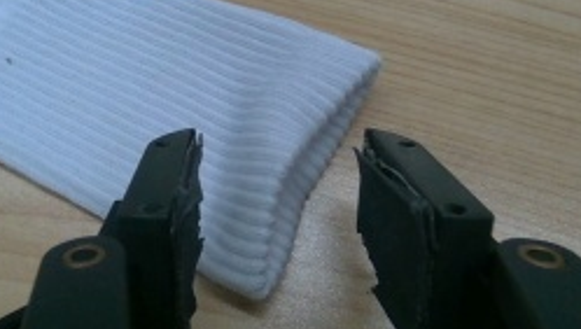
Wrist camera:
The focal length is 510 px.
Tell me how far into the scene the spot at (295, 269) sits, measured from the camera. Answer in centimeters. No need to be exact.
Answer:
About 13 cm
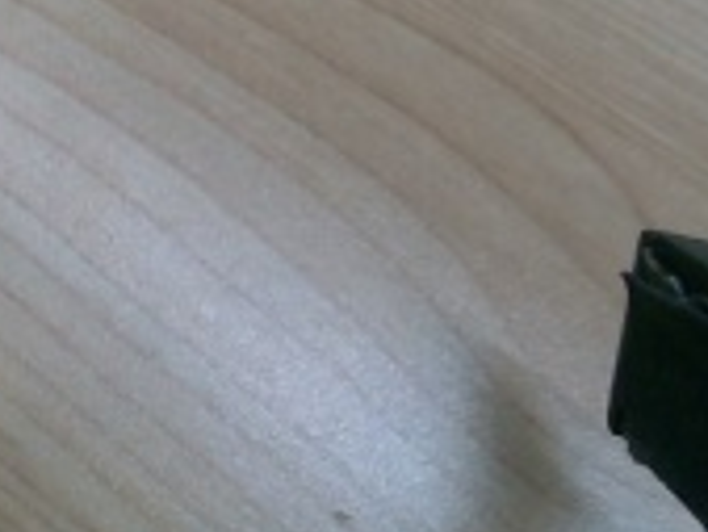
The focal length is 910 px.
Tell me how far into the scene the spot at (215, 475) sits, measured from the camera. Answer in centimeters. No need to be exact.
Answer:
About 12 cm
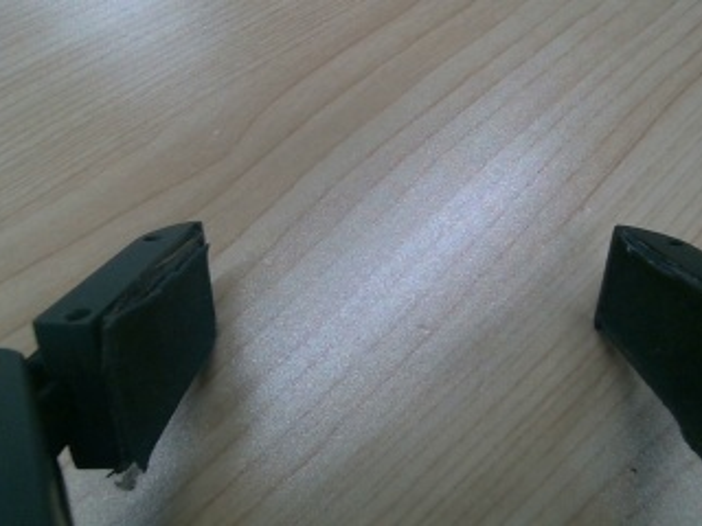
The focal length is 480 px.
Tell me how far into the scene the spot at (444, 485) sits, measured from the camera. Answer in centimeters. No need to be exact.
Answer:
About 9 cm
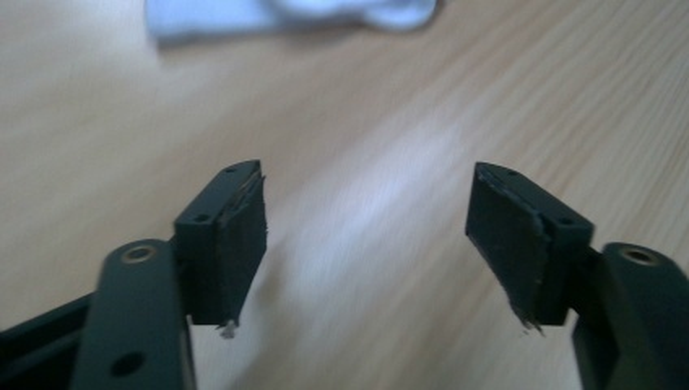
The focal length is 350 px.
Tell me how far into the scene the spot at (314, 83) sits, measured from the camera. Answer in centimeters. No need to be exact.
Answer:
About 16 cm
